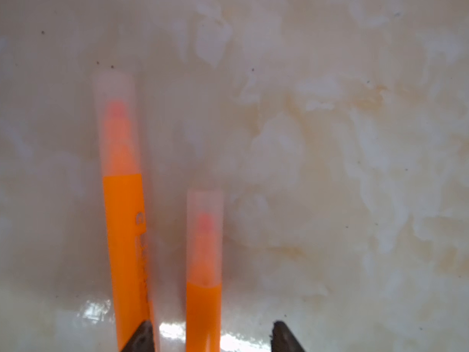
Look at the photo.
Compute the norm of the vector from the pen cap @ column 203, row 200 to the orange pen @ column 114, row 95. Answer in cm. Round it.
Answer:
5
Estimate how far from the lens the pen cap @ column 203, row 200 is. Answer in cm. Round it.
Answer:
11
Depth estimate for the orange pen @ column 114, row 95, please. Answer in cm. Round it.
Answer:
11
